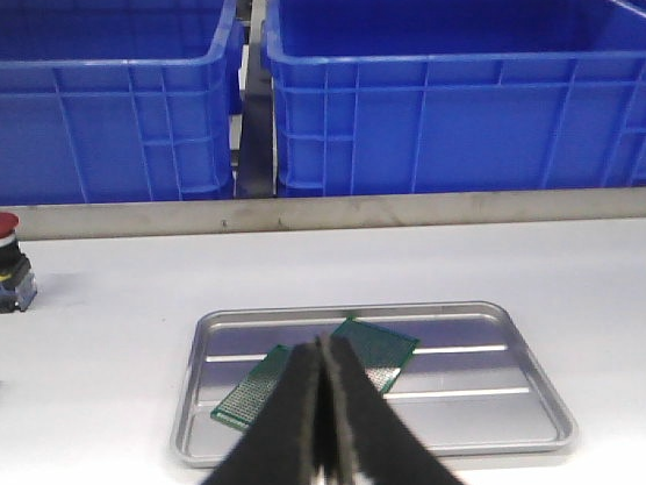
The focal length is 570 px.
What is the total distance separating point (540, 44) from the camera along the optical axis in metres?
0.814

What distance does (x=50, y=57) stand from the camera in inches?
30.32

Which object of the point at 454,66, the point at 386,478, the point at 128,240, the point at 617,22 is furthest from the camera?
the point at 617,22

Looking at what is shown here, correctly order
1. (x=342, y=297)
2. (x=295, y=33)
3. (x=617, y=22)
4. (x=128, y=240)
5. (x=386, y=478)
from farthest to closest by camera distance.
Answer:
(x=295, y=33) > (x=617, y=22) > (x=128, y=240) > (x=342, y=297) > (x=386, y=478)

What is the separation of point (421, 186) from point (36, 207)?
15.17 inches

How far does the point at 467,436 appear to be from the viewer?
13.63 inches

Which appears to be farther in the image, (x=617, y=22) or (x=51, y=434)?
(x=617, y=22)

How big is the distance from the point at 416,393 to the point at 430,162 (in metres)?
0.270

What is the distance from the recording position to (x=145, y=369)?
15.81 inches

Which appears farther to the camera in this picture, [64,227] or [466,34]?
[466,34]

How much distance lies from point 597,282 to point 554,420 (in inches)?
7.56

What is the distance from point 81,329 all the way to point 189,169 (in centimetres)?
19.0

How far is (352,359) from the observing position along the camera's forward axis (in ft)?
0.338

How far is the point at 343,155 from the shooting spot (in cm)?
56.5

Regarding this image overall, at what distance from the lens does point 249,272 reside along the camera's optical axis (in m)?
0.516

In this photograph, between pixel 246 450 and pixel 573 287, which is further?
pixel 573 287

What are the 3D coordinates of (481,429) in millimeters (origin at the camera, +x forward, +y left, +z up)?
(351, -95, -112)

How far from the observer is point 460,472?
0.325m

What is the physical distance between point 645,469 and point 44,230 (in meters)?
0.538

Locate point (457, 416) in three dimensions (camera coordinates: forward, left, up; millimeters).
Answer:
(360, -83, -107)

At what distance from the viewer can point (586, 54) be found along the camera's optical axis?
1.691ft

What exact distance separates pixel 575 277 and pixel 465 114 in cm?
17.8

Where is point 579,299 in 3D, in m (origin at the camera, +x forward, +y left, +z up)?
(0.480, -0.211, -0.047)
